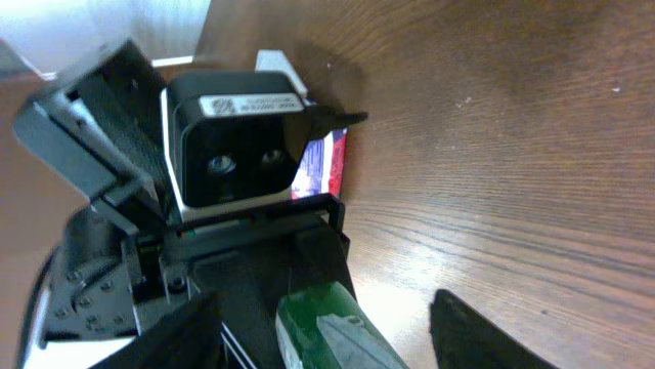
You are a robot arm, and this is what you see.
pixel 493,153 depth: 20 cm
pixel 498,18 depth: 18 cm
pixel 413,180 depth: 27 cm
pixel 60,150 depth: 16 cm
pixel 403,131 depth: 27 cm
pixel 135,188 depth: 18 cm
